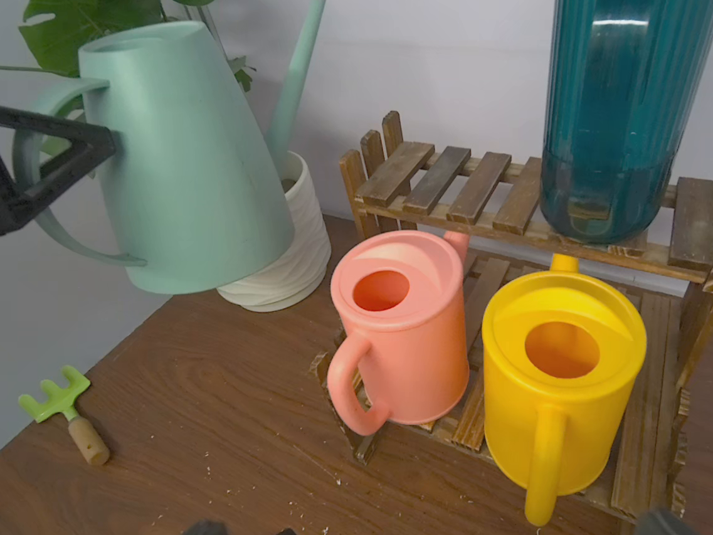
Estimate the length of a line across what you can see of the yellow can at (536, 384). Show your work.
Actual span ≈ 8.1 cm
Edge pixels: (484, 366), (622, 415)
Span in pixels = √((622 - 484)² + (415 - 366)²) = 146 px
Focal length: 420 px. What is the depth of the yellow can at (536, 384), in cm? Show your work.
Distance = focal length · actual span / span in pixels = 420 · 8.1 / 146 = 23.3 cm
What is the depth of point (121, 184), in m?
0.32
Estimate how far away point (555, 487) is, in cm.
22.4
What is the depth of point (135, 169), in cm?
30.9
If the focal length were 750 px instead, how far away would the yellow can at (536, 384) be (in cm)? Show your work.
Distance = focal length · actual span / span in pixels = 750 · 8.1 / 146 = 41.6 cm
